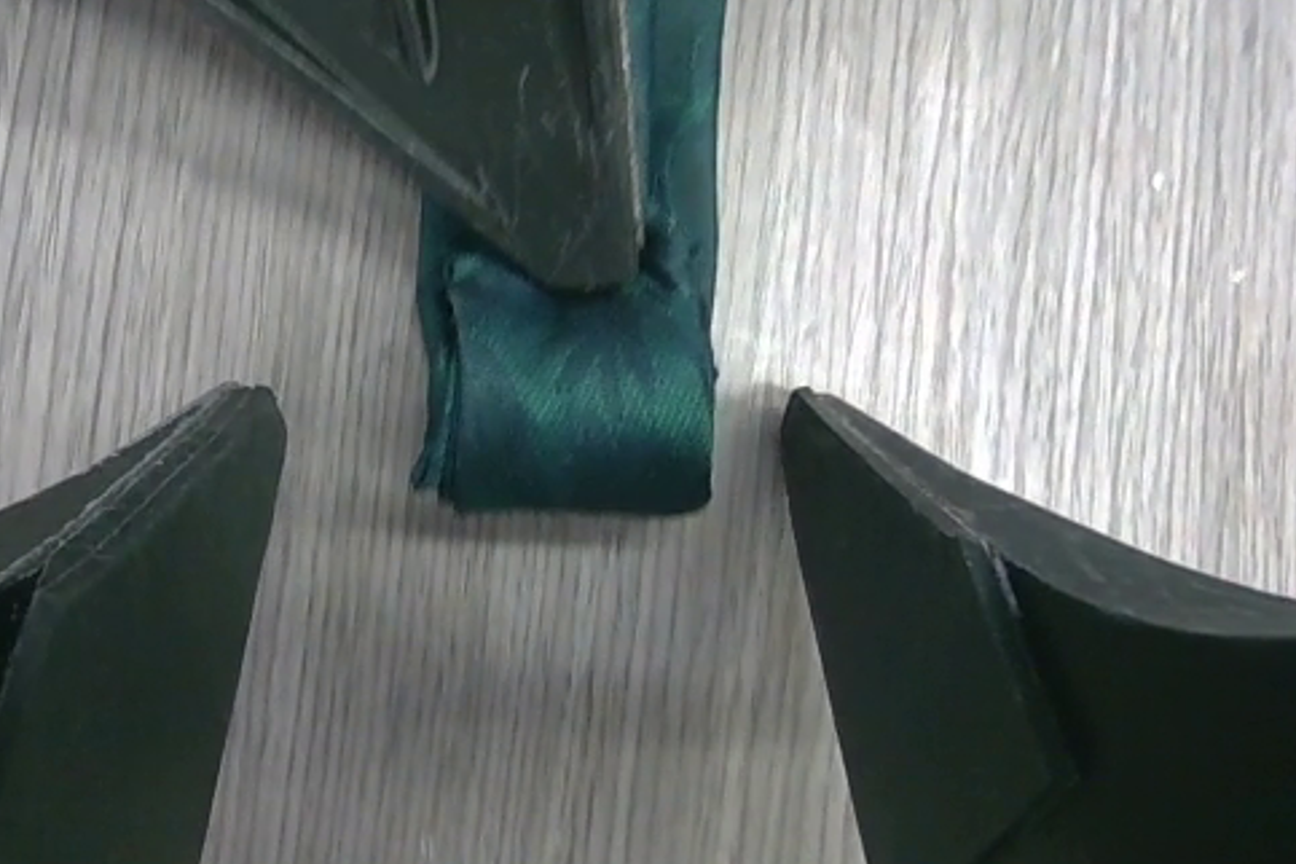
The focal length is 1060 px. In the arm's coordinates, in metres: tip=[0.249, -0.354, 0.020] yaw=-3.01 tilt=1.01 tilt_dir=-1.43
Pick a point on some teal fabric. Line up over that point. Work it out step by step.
Teal fabric: at (567, 401)
Going straight down, the gripper lands at: (531, 416)
Gap right in the picture ≈ 0.005 m
Gap up in the picture ≈ 0.002 m
Picture right, in the arm's axes = (cos(yaw), sin(yaw)) = (cos(-3.01), sin(-3.01)) = (-0.991, -0.131)
Picture up, in the arm's axes = (-sin(yaw), cos(yaw)) = (0.131, -0.991)
Move = gap right × picture right + gap up × picture up = 0.005 × (-0.991, -0.131) + 0.002 × (0.131, -0.991) = (-0.005, -0.003) m
Target = tip + move = (0.249, -0.354) + (-0.005, -0.003) = (0.244, -0.357) m
Length of the move = √((-0.005)² + (-0.003)²) = 0.006 m
Lined up before the move (within 0.02 m)? 0.006 < 0.02, so yes
